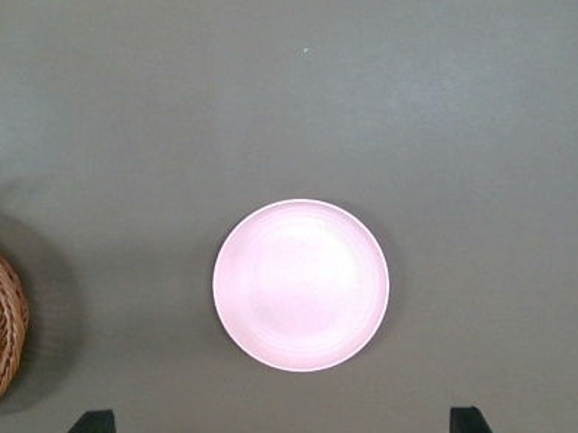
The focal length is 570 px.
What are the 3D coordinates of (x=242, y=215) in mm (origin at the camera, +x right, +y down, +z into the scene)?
(-53, -1, 660)

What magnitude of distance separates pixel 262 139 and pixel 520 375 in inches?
16.20

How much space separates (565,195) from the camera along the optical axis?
2.079 feet

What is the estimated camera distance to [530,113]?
24.70 inches

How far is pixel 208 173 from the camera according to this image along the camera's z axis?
65.9 centimetres

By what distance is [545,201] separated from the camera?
0.636 meters

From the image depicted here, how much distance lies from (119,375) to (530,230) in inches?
20.27

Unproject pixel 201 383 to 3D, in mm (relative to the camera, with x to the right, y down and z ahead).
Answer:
(-104, 200, 684)

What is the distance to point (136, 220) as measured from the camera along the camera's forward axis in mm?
670

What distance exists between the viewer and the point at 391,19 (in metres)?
0.628

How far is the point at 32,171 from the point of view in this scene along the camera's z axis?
26.48 inches

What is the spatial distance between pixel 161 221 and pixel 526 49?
0.460 meters

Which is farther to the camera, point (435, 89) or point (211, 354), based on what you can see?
point (211, 354)

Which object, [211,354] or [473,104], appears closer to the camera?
[473,104]

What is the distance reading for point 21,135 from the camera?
669 millimetres

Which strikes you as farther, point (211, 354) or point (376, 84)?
point (211, 354)

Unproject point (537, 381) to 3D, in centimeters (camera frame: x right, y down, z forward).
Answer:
(29.6, 19.6, 65.7)

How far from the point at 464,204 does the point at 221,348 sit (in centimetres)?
33.2

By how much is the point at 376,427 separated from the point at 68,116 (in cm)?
51.5

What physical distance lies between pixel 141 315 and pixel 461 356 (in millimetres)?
382

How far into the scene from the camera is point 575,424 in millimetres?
659
